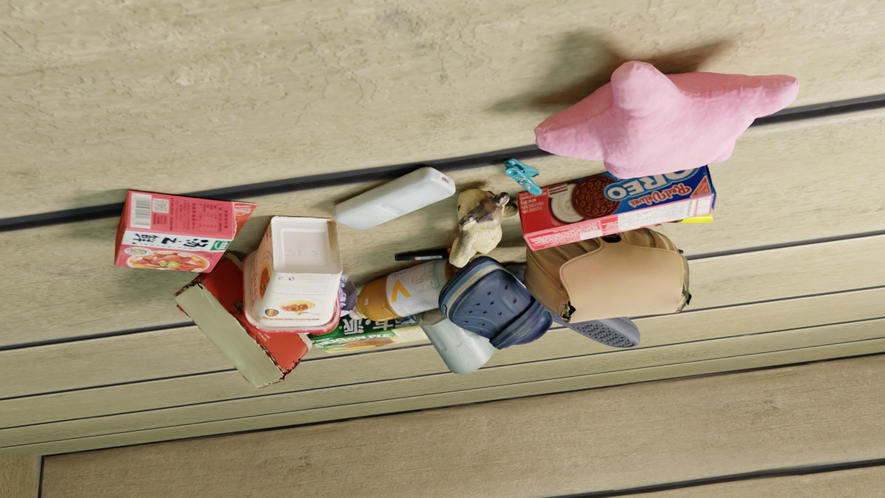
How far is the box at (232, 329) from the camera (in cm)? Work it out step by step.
Edges: (198, 275), (287, 375)
Real size ≈ 17.2 cm
Size in the image = √((287 - 198)² + (375 - 275)²) = 134 px
Focal length ≈ 630 px
Depth = focal length × real size / size in the image = 630 × 17.2 / 134 = 80.9 cm
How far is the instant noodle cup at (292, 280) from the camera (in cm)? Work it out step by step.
Edges: (292, 217), (292, 331)
Real size ≈ 13.5 cm
Size in the image = 331 - 217 = 114 px
Depth = focal length × real size / size in the image = 630 × 13.5 / 114 = 74.6 cm
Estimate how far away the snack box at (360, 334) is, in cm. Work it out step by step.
Edges: (309, 338), (420, 327)
Real size ≈ 19.4 cm
Size in the image = √((420 - 309)² + (338 - 327)²) = 112 px
Depth = focal length × real size / size in the image = 630 × 19.4 / 112 = 109.1 cm
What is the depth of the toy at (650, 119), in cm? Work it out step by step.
Edges: (535, 139), (797, 81)
Real size ≈ 23.0 cm
Size in the image = √((797 - 535)² + (139 - 81)²) = 268 px
Depth = focal length × real size / size in the image = 630 × 23.0 / 268 = 54.1 cm
